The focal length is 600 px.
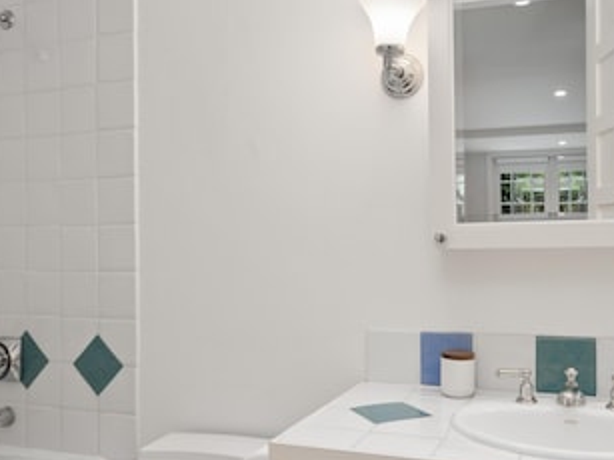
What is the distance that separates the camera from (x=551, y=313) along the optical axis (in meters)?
1.41

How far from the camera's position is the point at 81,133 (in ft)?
6.43

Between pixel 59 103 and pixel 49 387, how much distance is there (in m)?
0.91

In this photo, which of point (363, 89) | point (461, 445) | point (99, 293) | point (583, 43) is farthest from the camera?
point (99, 293)

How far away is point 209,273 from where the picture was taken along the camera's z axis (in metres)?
1.79

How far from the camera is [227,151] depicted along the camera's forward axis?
1.76 meters

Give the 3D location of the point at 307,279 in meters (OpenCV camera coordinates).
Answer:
(0.01, 0.14, 1.66)

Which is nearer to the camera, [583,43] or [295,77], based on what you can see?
[583,43]

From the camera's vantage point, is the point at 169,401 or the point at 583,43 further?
the point at 169,401

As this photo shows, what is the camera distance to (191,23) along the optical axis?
1821 mm

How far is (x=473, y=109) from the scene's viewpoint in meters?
1.45

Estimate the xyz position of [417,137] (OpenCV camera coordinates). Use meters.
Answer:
(0.29, -0.24, 1.54)

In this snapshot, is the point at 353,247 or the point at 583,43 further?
the point at 353,247

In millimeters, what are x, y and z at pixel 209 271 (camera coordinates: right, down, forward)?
(-279, 120, 1789)

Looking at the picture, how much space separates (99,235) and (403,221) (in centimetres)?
97

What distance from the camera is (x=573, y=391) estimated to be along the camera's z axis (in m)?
1.30

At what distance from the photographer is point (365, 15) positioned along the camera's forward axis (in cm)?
161

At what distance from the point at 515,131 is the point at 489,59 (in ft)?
0.62

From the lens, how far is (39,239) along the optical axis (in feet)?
6.63

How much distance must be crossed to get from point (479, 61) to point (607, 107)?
320 mm

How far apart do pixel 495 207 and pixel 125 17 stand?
4.15 feet

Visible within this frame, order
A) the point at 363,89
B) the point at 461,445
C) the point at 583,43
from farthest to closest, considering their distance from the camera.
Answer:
the point at 363,89
the point at 583,43
the point at 461,445

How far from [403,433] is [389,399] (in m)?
0.25
